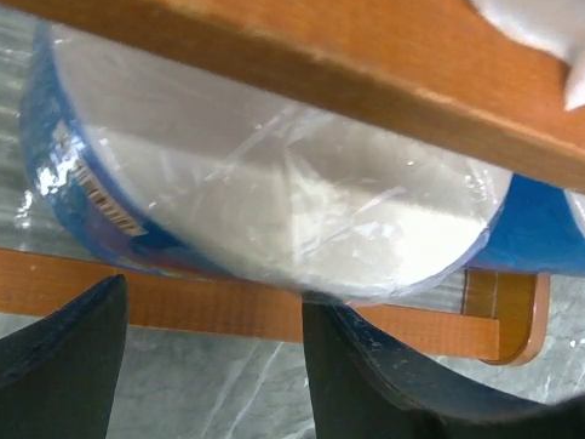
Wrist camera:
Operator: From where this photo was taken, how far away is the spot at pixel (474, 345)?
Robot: 0.256 meters from the camera.
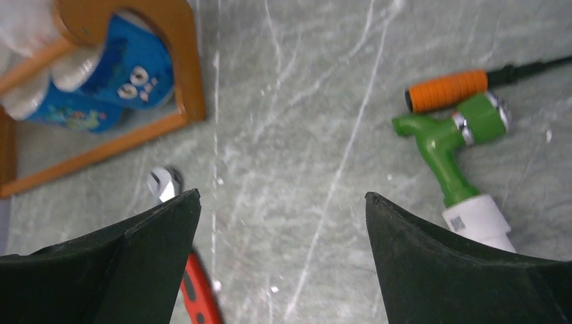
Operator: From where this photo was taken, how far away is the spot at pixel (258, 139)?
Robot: 0.353 meters from the camera.
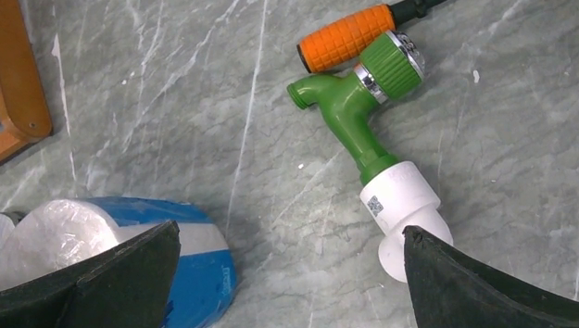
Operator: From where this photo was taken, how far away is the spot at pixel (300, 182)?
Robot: 0.289 meters from the camera.
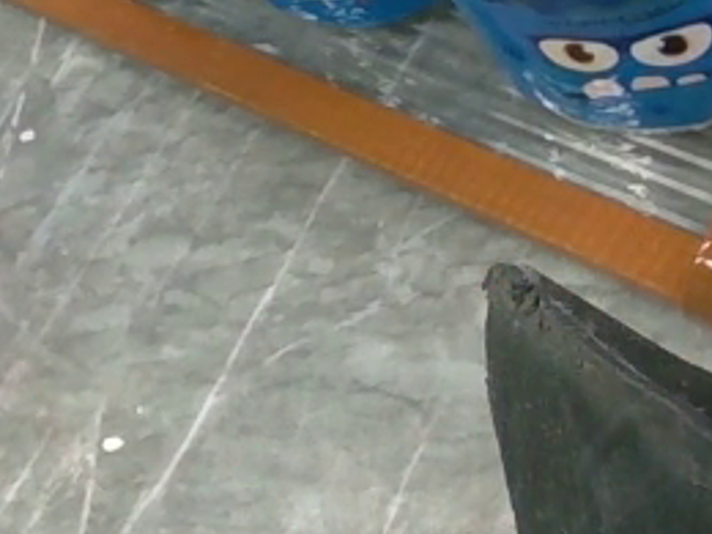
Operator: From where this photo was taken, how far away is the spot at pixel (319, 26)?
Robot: 0.456 meters from the camera.
